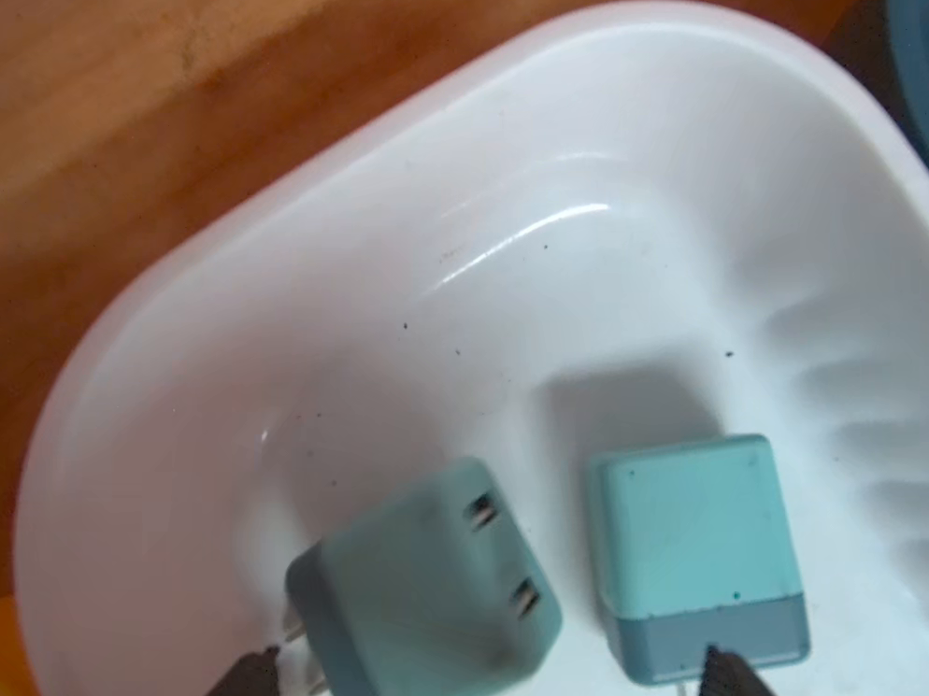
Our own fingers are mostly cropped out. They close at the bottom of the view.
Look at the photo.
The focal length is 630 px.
how far ahead along the gripper direction is the white tray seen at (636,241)
(in centimeters) Just the number. Answer: 9.6
How big is the sideways gap from the hand to the teal plug seen at (692,552), and which way (centimeters)? Just the number. Positive means right. Answer: 4.5
Does the white tray lie left or right of the jaws? Answer: right
If we only count the gripper's forward direction, how far is the teal plug seen at (692,552) from the fingertips (centimeters)? Just the number. Answer: 3.7
